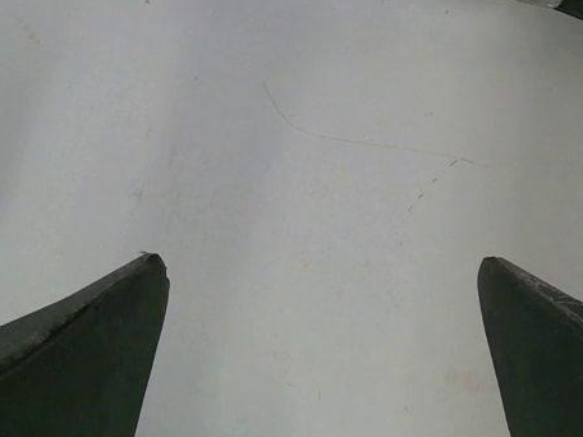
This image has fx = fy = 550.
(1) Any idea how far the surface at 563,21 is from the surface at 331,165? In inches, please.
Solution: Approximately 8.6in.
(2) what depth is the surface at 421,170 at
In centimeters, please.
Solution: The camera is 36.5cm from the surface at 421,170.
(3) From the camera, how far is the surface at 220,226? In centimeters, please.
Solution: It's 34.3cm away.
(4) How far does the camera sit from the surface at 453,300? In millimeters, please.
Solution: Maybe 353mm.
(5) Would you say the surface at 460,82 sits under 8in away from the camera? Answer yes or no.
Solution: No.
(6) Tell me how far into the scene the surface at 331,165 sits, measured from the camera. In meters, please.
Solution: The surface at 331,165 sits about 0.358m away.
